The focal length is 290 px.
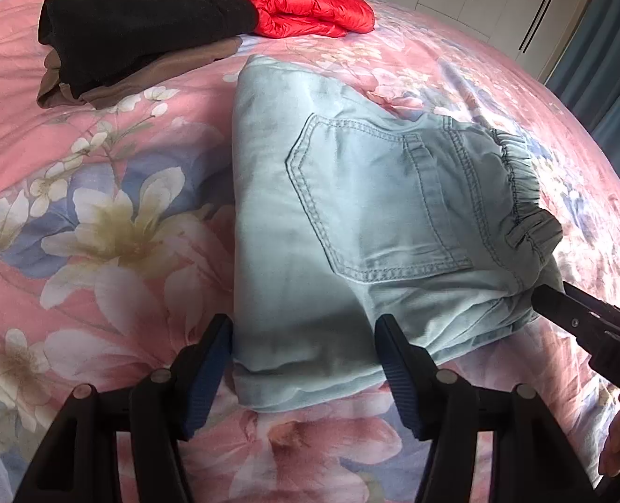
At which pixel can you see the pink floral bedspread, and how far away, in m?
[73, 222], 0.139 m

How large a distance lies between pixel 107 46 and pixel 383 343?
326mm

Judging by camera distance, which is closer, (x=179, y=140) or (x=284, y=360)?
(x=284, y=360)

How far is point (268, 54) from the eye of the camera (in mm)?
288

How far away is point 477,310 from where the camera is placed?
0.136 metres

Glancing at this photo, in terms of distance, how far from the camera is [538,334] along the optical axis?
0.516ft

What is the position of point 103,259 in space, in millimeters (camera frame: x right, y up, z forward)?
(-117, -5, 132)

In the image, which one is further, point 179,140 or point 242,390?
point 179,140

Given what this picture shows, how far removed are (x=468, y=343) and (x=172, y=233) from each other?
184 mm

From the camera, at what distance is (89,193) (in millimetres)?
149

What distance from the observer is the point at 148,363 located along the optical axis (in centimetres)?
11.0

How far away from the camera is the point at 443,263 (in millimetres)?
157

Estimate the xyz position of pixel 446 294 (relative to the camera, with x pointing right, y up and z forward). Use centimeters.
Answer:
(6.7, -2.1, 12.8)

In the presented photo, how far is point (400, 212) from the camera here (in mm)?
171

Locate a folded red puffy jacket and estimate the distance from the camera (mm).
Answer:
[301,5], 288 mm

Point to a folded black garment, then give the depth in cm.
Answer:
(139, 31), 18.0 cm

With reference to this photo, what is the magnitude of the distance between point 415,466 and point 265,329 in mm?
104

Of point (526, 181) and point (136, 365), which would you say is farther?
point (526, 181)

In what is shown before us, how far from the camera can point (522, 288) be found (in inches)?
5.69

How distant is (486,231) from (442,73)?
13.83 inches
